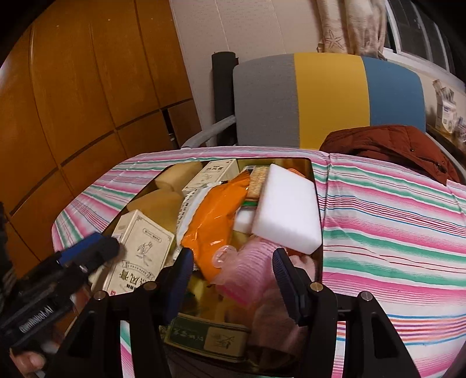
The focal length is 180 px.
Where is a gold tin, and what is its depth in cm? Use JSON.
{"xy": [198, 301], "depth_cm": 16.3}
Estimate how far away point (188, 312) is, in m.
0.155
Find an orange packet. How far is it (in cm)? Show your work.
Location: (215, 209)
Edges: (194, 214), (232, 229)
Size in the image = √((232 − 194)² + (229 − 214)²) = 41 px
Physical size ≈ 4.1 cm
Depth = focal length × physical size ÷ size in the image = 180 × 4.1 ÷ 41 = 18.0 cm
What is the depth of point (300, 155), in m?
0.364
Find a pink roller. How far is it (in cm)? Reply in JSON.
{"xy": [242, 270], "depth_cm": 13.7}
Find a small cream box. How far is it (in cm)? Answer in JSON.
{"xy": [215, 174], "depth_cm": 25.6}
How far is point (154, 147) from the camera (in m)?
1.051
